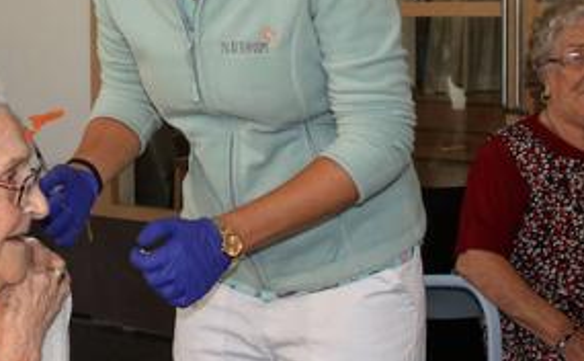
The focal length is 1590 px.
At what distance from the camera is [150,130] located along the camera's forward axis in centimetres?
244

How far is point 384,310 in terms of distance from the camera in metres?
2.12

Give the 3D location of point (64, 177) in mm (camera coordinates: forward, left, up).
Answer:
(2184, 313, 4)

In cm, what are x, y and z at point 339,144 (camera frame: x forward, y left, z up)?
(204, -6, 5)

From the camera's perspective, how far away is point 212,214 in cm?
226

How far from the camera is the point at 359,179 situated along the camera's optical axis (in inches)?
79.9

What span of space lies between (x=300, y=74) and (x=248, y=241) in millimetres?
240

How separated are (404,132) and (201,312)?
381 mm

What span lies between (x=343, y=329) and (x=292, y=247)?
13 centimetres

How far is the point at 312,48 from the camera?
207 centimetres

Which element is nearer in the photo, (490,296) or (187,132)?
(187,132)

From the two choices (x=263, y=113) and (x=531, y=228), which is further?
(x=531, y=228)

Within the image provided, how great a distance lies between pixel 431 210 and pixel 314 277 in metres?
1.24

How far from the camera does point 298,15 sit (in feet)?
6.70

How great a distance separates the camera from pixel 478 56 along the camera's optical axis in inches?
188

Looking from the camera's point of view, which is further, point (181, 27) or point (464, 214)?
point (464, 214)

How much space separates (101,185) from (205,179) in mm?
148

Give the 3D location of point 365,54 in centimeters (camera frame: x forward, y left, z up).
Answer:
(205, -9, 16)

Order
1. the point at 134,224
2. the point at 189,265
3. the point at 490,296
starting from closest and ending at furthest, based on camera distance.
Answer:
1. the point at 189,265
2. the point at 490,296
3. the point at 134,224

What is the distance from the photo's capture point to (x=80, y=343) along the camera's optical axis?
220 inches

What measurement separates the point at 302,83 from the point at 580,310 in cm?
106

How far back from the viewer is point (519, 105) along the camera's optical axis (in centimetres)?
459

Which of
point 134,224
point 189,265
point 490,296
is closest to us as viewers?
point 189,265
